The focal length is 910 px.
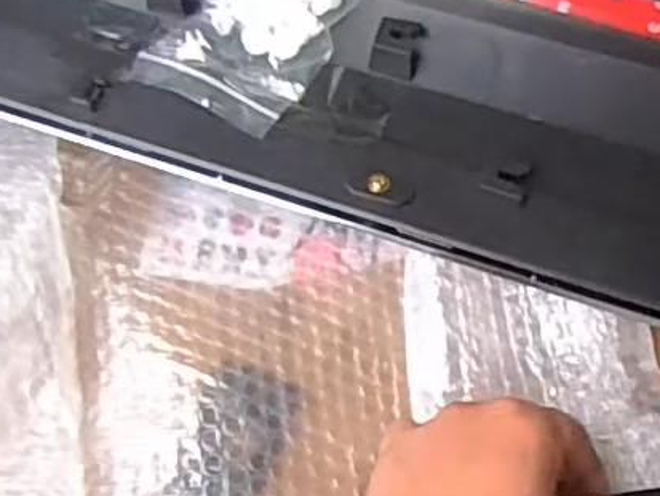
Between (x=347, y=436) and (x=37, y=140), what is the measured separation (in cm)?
20.0

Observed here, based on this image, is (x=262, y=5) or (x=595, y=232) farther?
(x=262, y=5)

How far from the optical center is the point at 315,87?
446 millimetres

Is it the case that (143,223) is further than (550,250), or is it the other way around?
(143,223)

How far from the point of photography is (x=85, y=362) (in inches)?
16.46

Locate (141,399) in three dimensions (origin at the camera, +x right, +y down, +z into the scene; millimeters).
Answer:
(-80, 64, 390)

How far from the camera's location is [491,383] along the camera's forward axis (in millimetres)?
409

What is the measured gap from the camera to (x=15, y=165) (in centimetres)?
42.0

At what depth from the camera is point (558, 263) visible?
40.2cm

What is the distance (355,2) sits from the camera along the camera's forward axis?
0.450 m

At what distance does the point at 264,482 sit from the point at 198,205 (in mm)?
146

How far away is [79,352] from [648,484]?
25.7cm

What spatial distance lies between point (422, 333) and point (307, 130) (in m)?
0.110

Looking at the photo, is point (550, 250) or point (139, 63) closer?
point (550, 250)

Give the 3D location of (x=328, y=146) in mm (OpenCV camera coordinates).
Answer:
(-1, -48, 428)

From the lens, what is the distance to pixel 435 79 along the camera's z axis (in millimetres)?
444

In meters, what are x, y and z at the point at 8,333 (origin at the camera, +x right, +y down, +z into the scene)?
(-0.139, 0.037, 0.400)

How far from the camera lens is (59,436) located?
39.8 centimetres

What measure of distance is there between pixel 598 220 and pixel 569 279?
1.38 inches

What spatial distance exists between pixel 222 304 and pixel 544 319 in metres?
0.149

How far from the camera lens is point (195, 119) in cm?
43.0
